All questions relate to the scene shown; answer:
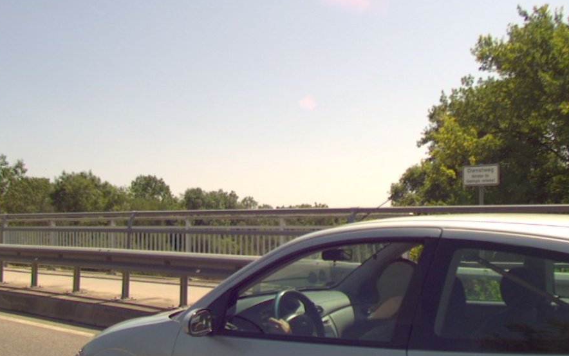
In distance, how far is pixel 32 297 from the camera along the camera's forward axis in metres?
9.82

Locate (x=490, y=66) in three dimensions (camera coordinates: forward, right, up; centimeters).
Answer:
(2390, 748, 390)

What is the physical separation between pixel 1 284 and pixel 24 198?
48524mm

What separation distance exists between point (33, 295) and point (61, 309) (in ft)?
3.93

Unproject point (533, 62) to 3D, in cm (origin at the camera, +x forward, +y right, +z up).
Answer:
(2183, 825, 369)

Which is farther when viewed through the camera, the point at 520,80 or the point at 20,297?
the point at 520,80

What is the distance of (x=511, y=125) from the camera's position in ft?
85.1

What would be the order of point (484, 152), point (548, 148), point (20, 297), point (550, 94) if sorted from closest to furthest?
point (20, 297)
point (484, 152)
point (550, 94)
point (548, 148)

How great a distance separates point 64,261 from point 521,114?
21.6 m

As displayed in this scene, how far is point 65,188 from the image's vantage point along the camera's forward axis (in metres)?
67.7

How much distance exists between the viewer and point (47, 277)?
13.6 m

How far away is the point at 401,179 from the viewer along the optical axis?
35741mm

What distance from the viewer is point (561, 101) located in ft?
68.7

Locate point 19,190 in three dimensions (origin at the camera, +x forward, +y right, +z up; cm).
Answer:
(5596, -2347, -107)

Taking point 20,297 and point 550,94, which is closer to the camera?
point 20,297

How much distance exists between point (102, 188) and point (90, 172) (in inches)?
87.8

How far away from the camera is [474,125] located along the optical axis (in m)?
24.6

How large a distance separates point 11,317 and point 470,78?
19770 mm

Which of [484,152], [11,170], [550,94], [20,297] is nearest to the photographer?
[20,297]

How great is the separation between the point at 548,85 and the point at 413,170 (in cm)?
1392

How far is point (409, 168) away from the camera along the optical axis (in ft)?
114

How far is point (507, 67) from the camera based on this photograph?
22441 millimetres
